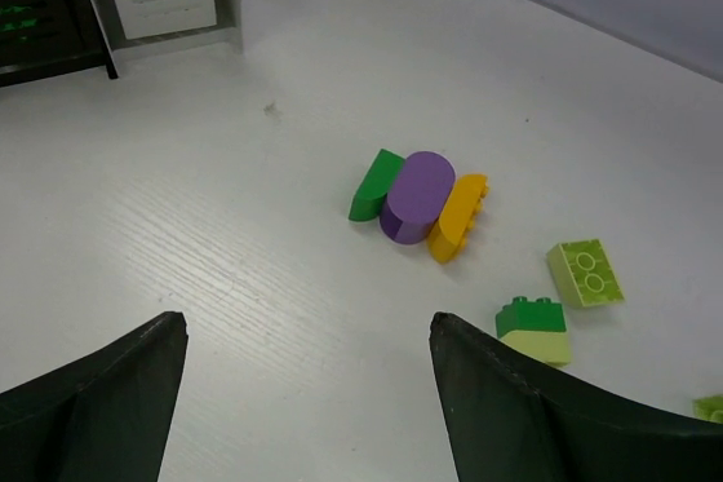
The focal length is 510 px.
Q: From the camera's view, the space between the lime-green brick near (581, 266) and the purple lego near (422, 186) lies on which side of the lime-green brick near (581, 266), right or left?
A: left
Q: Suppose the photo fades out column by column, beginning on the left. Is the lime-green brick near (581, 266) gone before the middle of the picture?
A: no
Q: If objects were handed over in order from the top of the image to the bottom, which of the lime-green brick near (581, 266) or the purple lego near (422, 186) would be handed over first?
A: the purple lego
